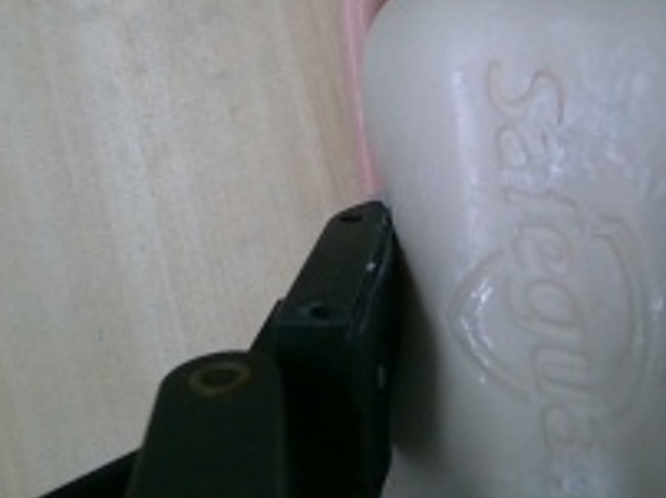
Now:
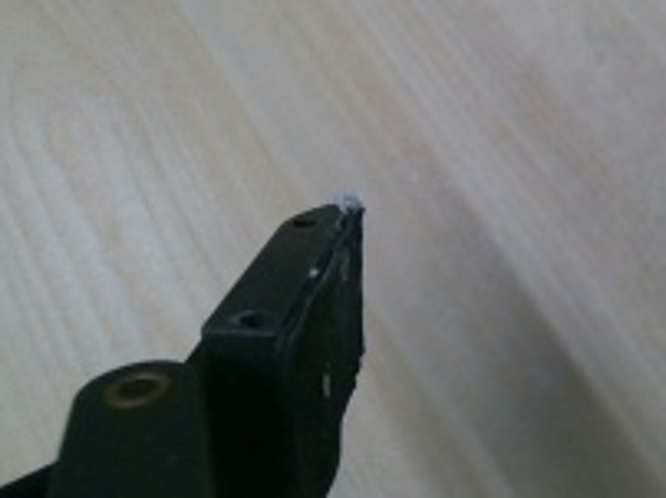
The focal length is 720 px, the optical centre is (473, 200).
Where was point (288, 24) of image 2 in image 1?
out of view
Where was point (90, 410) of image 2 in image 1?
on the gripper
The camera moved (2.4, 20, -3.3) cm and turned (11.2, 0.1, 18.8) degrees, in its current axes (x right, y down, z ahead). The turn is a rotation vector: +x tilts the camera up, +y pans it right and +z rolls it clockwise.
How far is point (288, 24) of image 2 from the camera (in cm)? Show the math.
In image 1: out of view, so can't triangulate
Depth: about 16.1 cm
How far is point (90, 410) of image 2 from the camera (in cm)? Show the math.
In image 1: it moves with the camera, so can't triangulate
Depth: about 6.3 cm
